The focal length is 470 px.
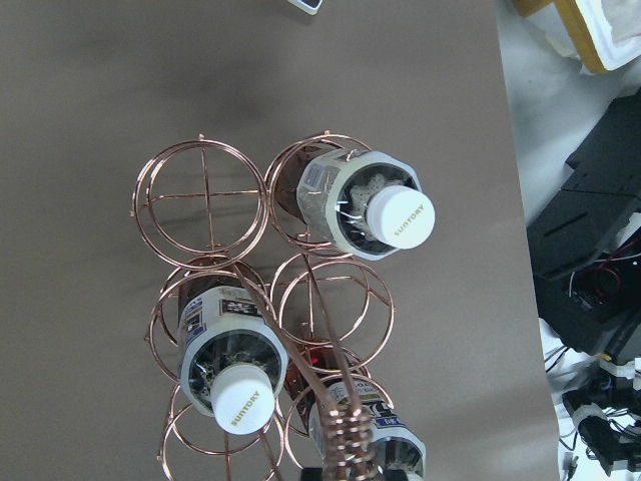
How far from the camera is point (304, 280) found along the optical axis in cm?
46.3

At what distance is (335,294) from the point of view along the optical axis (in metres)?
0.470

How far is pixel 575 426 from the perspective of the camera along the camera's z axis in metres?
0.605

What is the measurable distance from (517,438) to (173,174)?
46.5cm

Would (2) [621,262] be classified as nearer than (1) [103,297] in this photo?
No

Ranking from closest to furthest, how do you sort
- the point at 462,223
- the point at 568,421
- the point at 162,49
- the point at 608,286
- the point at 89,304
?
the point at 162,49
the point at 89,304
the point at 462,223
the point at 608,286
the point at 568,421

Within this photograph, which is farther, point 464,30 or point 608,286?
point 608,286

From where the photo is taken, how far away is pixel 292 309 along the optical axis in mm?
466

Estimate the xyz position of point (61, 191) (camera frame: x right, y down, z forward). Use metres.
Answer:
(-0.235, -0.047, 0.422)

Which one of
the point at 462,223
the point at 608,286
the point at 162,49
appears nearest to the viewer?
the point at 162,49

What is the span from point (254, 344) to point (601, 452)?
1.645ft

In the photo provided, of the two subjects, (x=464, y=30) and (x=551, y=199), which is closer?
(x=464, y=30)

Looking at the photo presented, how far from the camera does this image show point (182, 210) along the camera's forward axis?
43.8 centimetres

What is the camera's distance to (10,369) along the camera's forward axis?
0.440 m

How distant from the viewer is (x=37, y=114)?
409 millimetres

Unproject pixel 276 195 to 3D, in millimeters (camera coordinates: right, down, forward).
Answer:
(-37, -40, 395)

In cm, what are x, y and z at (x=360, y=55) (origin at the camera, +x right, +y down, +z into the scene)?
(3.7, -17.6, 43.6)

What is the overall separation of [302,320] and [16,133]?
311mm

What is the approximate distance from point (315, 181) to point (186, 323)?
131mm

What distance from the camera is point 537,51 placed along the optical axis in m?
0.554

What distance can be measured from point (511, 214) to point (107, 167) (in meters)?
0.396

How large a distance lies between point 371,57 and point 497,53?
0.125 metres

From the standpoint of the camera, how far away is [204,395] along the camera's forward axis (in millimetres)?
280
